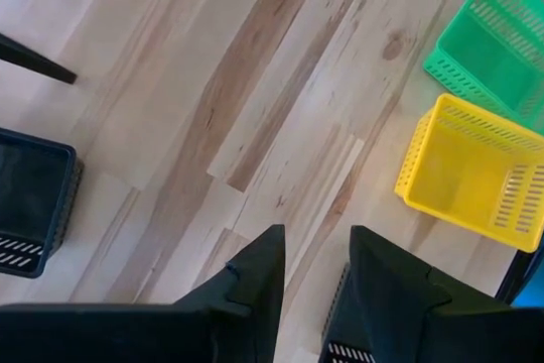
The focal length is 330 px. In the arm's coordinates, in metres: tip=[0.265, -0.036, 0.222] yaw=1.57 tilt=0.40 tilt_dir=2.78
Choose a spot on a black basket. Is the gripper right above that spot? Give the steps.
Black basket: pixel (25, 167)
Going straight down, the gripper lands at: (271, 208)
Error right in the image ≈ -0.237 m
Error up in the image ≈ 0.041 m
Image right, in the arm's axes = (cos(yaw), sin(yaw)) = (cos(1.57), sin(1.57)) = (0.001, 1.000)
Image up, in the arm's axes = (-sin(yaw), cos(yaw)) = (-1.000, 0.001)
Move = error right · image right + error up · image up = -0.237 · (0.001, 1.000) + 0.041 · (-1.000, 0.001) = (-0.041, -0.237) m
New position = tip + move = (0.265, -0.036) + (-0.041, -0.237) = (0.224, -0.273) m
Length of the move = √((-0.041)² + (-0.237)²) = 0.241 m
Lined up (within 0.02 m)? 0.241 ≥ 0.02, so no
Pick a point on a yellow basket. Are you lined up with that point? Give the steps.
Yellow basket: pixel (483, 169)
Going straight down, the gripper lands at: (271, 208)
Error right in the image ≈ 0.247 m
Error up in the image ≈ 0.041 m
Image right, in the arm's axes = (cos(yaw), sin(yaw)) = (cos(1.57), sin(1.57)) = (0.001, 1.000)
Image up, in the arm's axes = (-sin(yaw), cos(yaw)) = (-1.000, 0.001)
Move = error right · image right + error up · image up = 0.247 · (0.001, 1.000) + 0.041 · (-1.000, 0.001) = (-0.041, 0.247) m
New position = tip + move = (0.265, -0.036) + (-0.041, 0.247) = (0.224, 0.211) m
Length of the move = √((-0.041)² + 0.247²) = 0.250 m
Lined up (within 0.02 m)? 0.250 ≥ 0.02, so no
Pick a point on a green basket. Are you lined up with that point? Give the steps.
Green basket: pixel (511, 59)
Going straight down, the gripper lands at: (271, 208)
Error right in the image ≈ 0.284 m
Error up in the image ≈ 0.172 m
Image right, in the arm's axes = (cos(yaw), sin(yaw)) = (cos(1.57), sin(1.57)) = (0.001, 1.000)
Image up, in the arm's axes = (-sin(yaw), cos(yaw)) = (-1.000, 0.001)
Move = error right · image right + error up · image up = 0.284 · (0.001, 1.000) + 0.172 · (-1.000, 0.001) = (-0.172, 0.284) m
New position = tip + move = (0.265, -0.036) + (-0.172, 0.284) = (0.093, 0.248) m
Length of the move = √((-0.172)² + 0.284²) = 0.332 m
Lined up (within 0.02 m)? 0.332 ≥ 0.02, so no
